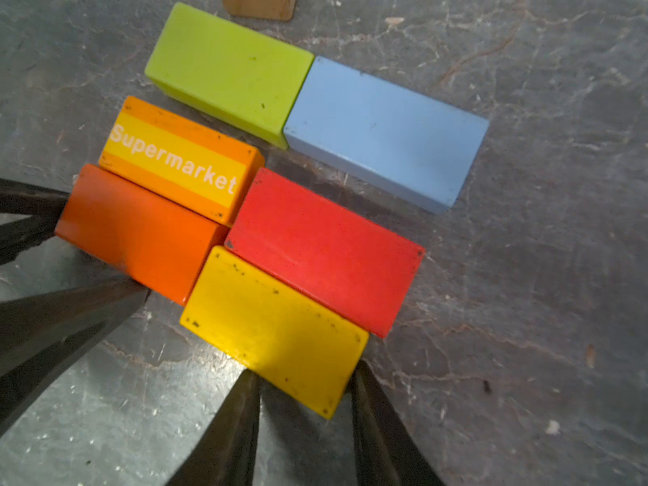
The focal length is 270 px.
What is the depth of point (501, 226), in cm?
9.4
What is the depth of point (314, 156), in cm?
10.2
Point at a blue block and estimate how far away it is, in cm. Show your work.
Pixel: (374, 128)
Opposite edges: (298, 94), (469, 170)
Apparent size = sqrt((469 - 298)**2 + (170 - 94)**2) = 187 px
Real size ~ 6.0 cm
Distance from the camera = focal length * real size / apparent size = 270 * 6.0 / 187 = 8.7 cm
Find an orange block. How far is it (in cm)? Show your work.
Pixel: (125, 225)
Opposite edges: (121, 270), (157, 195)
Apparent size = sqrt((157 - 121)**2 + (270 - 195)**2) = 83 px
Real size ~ 3.0 cm
Distance from the camera = focal length * real size / apparent size = 270 * 3.0 / 83 = 9.8 cm
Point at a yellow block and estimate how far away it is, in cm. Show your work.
Pixel: (290, 339)
Opposite edges: (195, 286), (349, 376)
Apparent size = sqrt((349 - 195)**2 + (376 - 286)**2) = 178 px
Real size ~ 5.8 cm
Distance from the camera = focal length * real size / apparent size = 270 * 5.8 / 178 = 8.8 cm
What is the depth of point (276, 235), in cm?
9.2
